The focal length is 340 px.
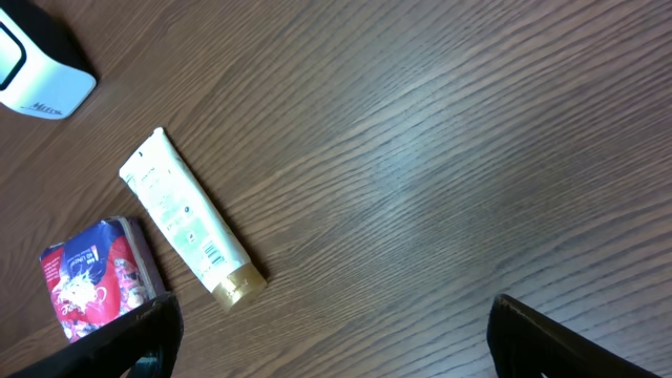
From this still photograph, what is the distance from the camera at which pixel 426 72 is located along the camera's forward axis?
286 millimetres

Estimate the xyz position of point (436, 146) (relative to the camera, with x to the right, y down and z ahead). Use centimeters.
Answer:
(8.8, -3.5, 28.9)

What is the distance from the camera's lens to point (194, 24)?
0.359 m

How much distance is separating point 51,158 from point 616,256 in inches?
24.80

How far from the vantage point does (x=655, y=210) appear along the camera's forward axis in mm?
242

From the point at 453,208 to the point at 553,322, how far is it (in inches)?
8.72

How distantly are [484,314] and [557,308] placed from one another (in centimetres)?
5.4

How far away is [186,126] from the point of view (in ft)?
1.227

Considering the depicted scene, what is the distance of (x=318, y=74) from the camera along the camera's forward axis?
31.8 centimetres

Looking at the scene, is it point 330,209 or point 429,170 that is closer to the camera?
point 429,170

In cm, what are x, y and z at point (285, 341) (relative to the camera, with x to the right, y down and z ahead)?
(-5.0, 16.2, 35.6)

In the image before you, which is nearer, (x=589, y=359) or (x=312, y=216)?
(x=589, y=359)

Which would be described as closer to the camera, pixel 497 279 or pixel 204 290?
pixel 497 279

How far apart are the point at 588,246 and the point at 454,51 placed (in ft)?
0.605

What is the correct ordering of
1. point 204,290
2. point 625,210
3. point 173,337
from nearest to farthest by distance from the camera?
point 173,337 → point 625,210 → point 204,290

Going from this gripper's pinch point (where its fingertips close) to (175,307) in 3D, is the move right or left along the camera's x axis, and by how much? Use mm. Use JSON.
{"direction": "left", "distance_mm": 43}

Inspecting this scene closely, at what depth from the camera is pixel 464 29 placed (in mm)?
273

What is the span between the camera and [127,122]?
40.2cm

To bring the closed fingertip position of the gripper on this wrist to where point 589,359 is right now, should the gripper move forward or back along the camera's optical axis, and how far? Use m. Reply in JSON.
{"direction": "back", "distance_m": 0.035}

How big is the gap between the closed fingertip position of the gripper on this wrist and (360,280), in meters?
0.235

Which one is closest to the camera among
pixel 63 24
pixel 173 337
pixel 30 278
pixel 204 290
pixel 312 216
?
pixel 173 337

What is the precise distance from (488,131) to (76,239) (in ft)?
1.410

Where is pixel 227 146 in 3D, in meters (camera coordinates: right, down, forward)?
(-0.111, -0.043, 0.359)

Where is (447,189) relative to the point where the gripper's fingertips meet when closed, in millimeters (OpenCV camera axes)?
(98, -33, 194)

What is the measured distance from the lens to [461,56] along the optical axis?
0.276 metres

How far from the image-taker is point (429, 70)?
0.285 m

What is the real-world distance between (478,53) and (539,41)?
4.3 cm
